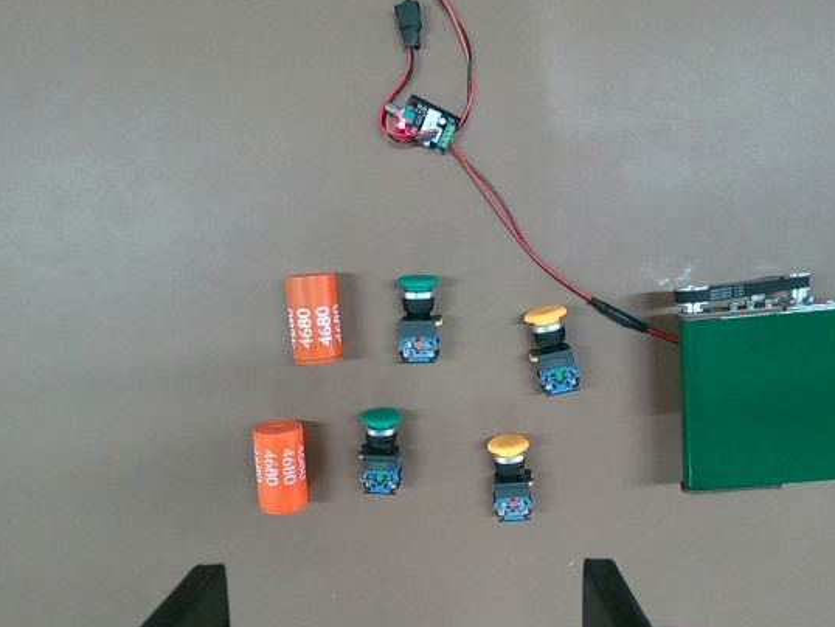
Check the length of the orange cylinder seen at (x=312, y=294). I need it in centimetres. My estimate is 8.1 cm.
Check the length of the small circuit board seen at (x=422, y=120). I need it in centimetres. My estimate is 5.0 cm.
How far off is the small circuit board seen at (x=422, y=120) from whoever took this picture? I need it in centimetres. 52.6 cm.
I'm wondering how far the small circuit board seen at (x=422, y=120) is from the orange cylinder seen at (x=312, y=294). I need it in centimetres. Around 18.1 cm.
